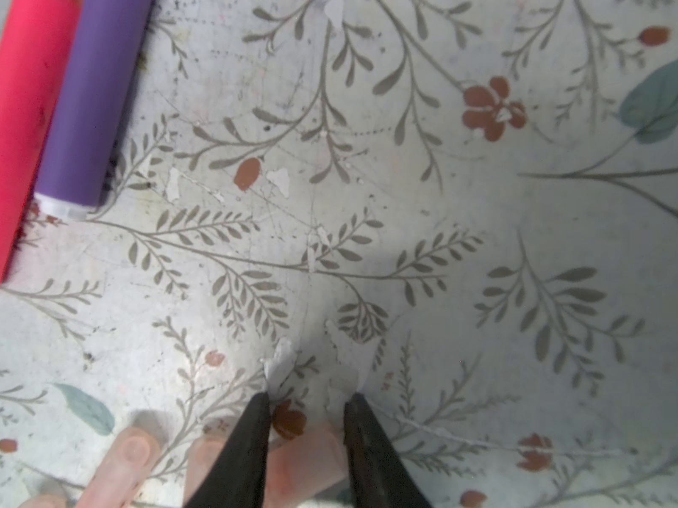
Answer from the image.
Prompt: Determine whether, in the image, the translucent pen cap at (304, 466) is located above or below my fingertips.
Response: below

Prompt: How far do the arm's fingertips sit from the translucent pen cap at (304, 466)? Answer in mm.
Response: 20 mm

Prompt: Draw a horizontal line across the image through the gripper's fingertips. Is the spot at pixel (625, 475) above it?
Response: no

